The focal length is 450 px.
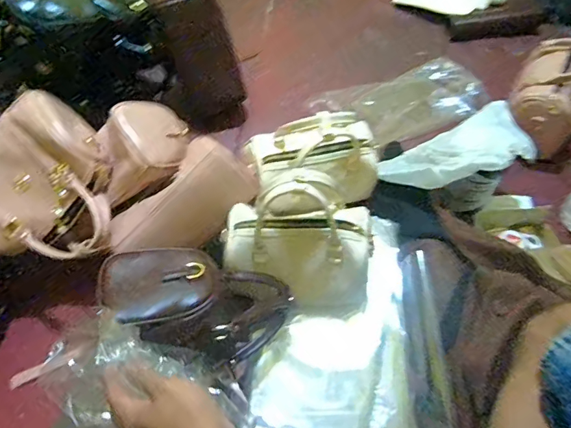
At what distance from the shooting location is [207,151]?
2.230 ft

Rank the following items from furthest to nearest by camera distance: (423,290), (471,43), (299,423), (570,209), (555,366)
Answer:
(471,43) → (570,209) → (423,290) → (299,423) → (555,366)

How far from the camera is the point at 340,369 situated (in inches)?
26.83

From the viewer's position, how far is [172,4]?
0.896 meters

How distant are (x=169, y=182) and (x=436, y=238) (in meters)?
0.437

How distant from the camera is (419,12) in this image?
1254mm

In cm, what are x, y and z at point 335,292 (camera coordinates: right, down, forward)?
(7.6, 11.8, 68.0)

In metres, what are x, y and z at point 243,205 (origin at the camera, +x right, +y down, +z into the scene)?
(-0.063, -0.013, 0.690)

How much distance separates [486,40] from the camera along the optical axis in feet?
3.806

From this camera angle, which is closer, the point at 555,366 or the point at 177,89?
the point at 555,366

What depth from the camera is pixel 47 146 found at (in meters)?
0.652

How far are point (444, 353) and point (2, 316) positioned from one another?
26.46 inches

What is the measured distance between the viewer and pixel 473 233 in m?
0.728

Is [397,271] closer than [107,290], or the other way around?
[107,290]

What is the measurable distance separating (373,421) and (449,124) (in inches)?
26.31

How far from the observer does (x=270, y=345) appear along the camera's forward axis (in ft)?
2.296

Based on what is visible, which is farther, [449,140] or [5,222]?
[449,140]

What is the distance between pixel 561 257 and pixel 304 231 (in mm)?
461

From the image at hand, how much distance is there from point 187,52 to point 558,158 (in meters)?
0.785

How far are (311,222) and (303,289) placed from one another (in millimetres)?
111

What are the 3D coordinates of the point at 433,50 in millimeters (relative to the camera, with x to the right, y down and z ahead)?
(414, -459, 1238)

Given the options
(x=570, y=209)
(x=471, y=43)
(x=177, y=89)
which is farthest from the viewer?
(x=471, y=43)

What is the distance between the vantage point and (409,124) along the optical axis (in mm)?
1002
